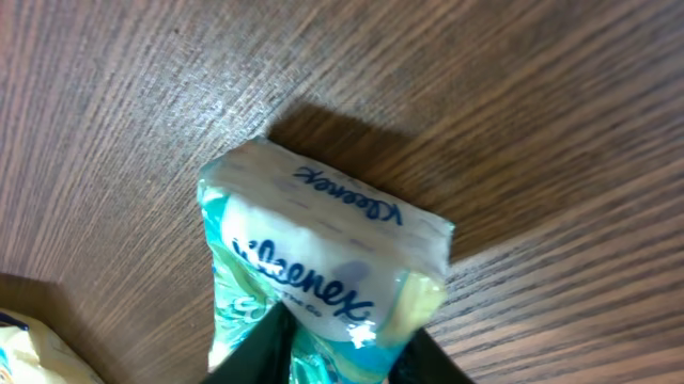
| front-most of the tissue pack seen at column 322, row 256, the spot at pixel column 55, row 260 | the tissue pack seen at column 322, row 256 |
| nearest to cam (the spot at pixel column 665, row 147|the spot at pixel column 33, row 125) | the spot at pixel column 665, row 147 |
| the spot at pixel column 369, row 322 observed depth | 6.6 centimeters |
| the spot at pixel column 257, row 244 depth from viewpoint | 6.9 centimeters |
